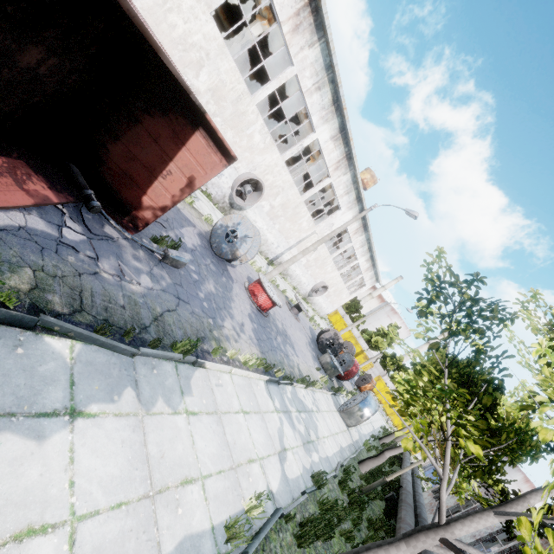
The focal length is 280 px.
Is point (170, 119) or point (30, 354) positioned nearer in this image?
point (30, 354)

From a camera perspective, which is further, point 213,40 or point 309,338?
point 309,338

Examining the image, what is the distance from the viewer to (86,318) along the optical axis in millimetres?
4137

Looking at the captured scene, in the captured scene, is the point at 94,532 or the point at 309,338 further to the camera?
the point at 309,338

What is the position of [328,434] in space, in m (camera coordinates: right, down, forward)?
(2.11, 6.48, 11.36)

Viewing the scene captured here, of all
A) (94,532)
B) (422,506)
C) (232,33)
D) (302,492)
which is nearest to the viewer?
(94,532)

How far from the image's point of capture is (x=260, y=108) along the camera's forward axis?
108 feet

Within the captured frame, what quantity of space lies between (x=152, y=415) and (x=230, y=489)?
195cm

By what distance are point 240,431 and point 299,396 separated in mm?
5525

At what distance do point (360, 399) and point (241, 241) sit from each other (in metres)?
10.5

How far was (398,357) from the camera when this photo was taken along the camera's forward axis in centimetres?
5769

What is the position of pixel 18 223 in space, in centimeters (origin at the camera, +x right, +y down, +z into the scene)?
(-378, -78, 405)

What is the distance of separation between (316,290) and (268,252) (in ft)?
37.1

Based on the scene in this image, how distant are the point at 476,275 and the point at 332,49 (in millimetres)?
15042

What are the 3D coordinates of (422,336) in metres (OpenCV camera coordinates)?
(2.52, 1.02, 4.78)

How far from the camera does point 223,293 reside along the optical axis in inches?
397

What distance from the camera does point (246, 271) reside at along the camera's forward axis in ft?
50.9

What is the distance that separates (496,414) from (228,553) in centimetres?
533

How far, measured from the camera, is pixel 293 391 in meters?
10.6

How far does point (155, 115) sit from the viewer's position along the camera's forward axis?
557 centimetres

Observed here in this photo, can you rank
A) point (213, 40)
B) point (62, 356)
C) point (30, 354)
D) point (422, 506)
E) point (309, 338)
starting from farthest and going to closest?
point (309, 338)
point (422, 506)
point (213, 40)
point (62, 356)
point (30, 354)

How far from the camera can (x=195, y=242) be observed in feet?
34.8

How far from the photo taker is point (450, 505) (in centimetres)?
1889
